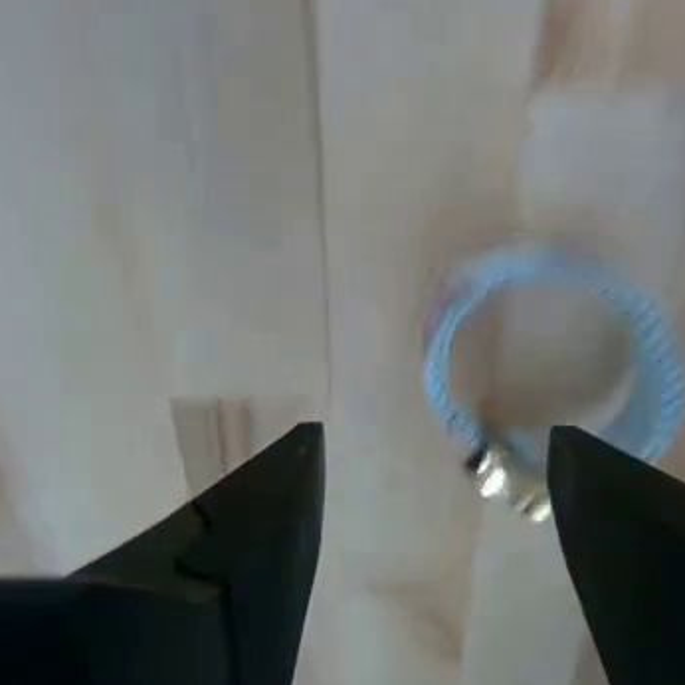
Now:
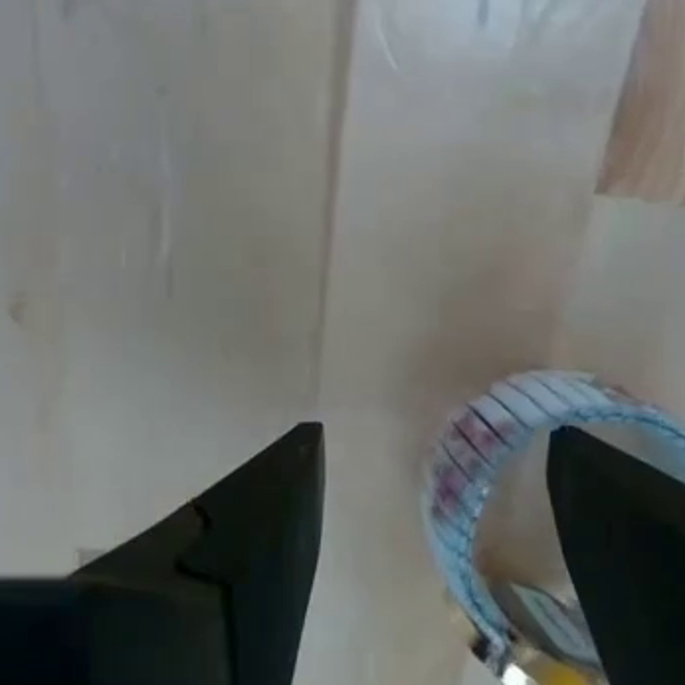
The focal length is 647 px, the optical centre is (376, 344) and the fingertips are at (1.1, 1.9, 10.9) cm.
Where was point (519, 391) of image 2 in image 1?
[486, 259]
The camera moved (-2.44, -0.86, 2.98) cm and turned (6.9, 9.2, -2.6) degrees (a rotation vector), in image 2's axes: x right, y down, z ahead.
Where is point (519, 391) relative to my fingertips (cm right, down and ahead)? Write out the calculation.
Same point in image 1: (486, 259)
Lens distortion: small
With the camera's turn undone = (486, 259) rotated by (-6.9, -9.2, 2.6) degrees = (382, 341)
Shift in x = 382 - 519 = -137 px
Pixels from centre = 382 - 376 = 6 px
Depth = (focal length * move right - pixels from centre * move ahead) / shift = (647 * (-2.44) - 6 * 2.98) / (-137) = (-1578.68 - 17.88) / (-137) = -1596.56 / (-137) = 11.7 cm
Right of the camera = (x - centre x) * depth / focal length = (519 - 376) * 11.7 / 647 = 2.6 cm
Down from the camera = (y - centre y) * depth / focal length = (391 - 344) * 11.7 / 647 = 0.8 cm
Offset = (right, down, depth) - fingertips = (2.6, 0.8, 11.7) - (1.1, 1.9, 10.9) = (1.5, -1.1, 0.8) cm
Between the fingers? maybe
